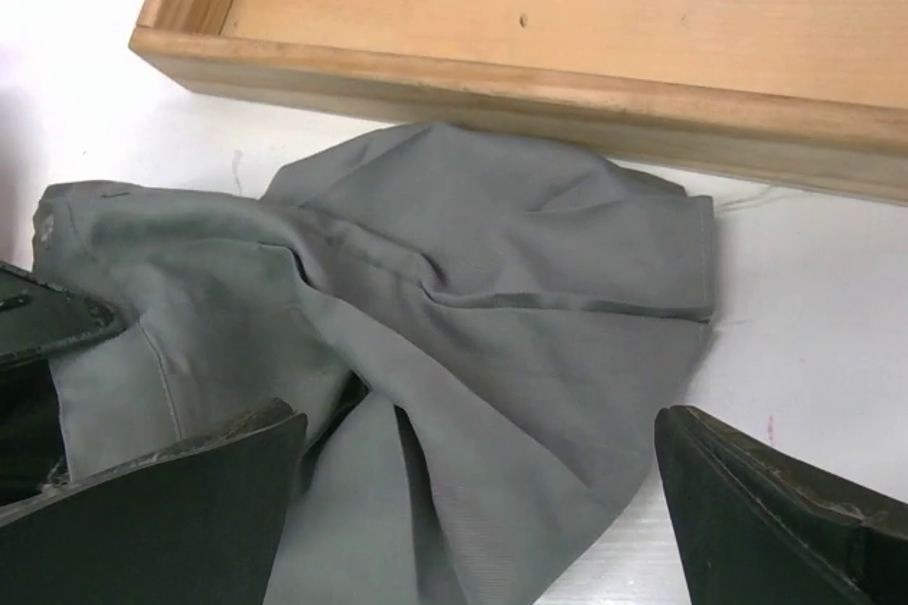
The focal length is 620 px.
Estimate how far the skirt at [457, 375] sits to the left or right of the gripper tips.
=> 1.1 centimetres left
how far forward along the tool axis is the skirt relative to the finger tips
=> 8.8 centimetres
